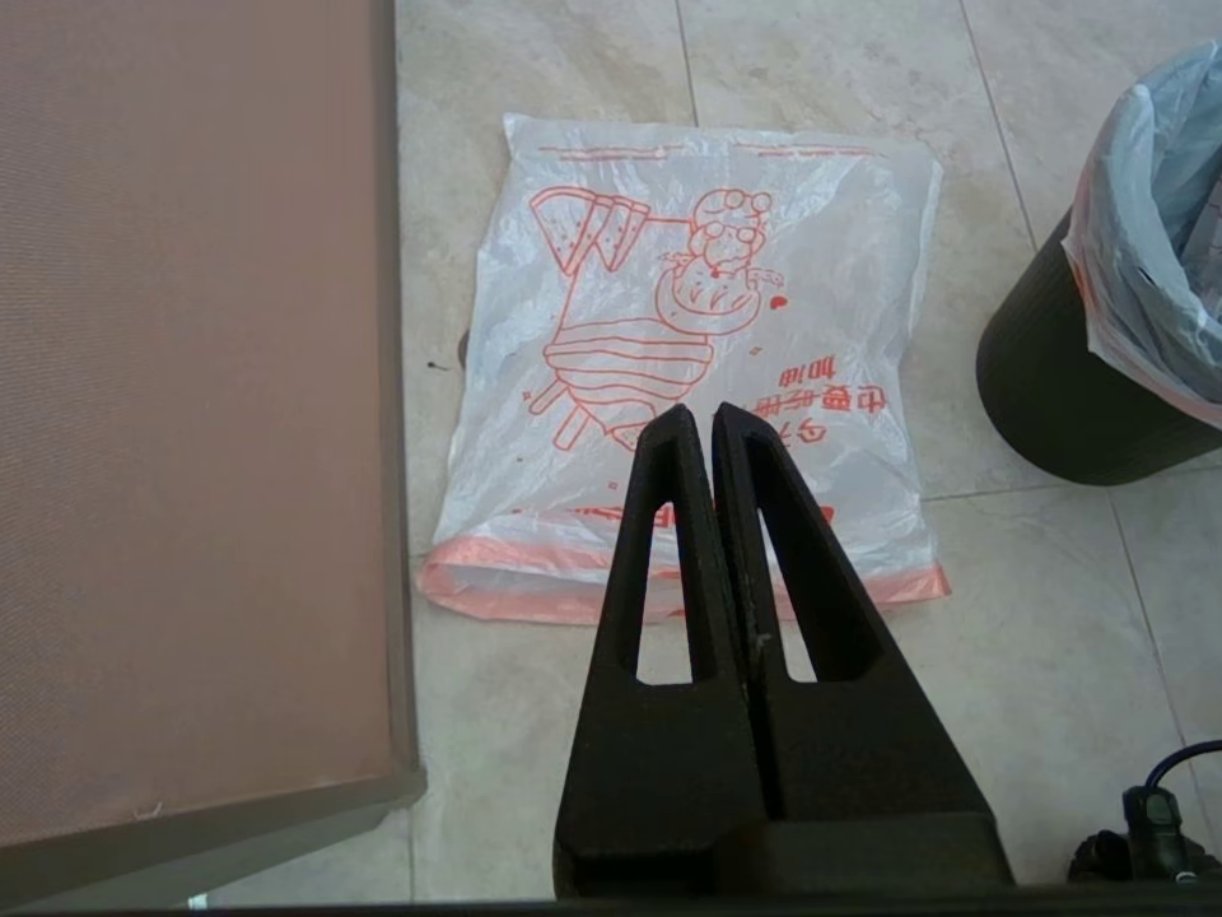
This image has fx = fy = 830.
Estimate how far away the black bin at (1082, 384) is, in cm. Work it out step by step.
Actual size: about 18.7 cm
Endpoints: (1008, 294), (1155, 472)
Apparent size = sqrt((1155 - 1008)^2 + (472 - 294)^2) = 231 px
Depth = focal length * actual size / apparent size = 830 * 18.7 / 231 = 67.2 cm
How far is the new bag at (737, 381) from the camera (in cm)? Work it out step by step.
Actual size: about 35.8 cm
Endpoints: (466, 365), (901, 392)
Apparent size = sqrt((901 - 466)^2 + (392 - 365)^2) = 436 px
Depth = focal length * actual size / apparent size = 830 * 35.8 / 436 = 68.2 cm
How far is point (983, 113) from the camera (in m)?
0.87
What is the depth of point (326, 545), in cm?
50.8
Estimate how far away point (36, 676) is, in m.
0.27
